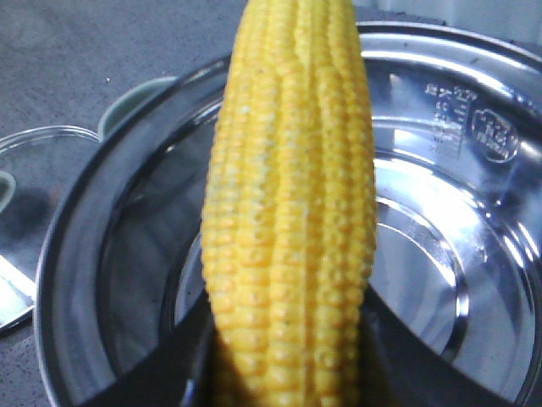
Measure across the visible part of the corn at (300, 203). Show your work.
True span: about 3.9 cm
Edges: (204, 203), (375, 203)
Span in the image = 375 - 204 = 171 px
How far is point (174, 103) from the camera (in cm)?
23.2
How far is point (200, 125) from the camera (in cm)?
23.7
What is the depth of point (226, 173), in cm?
9.3
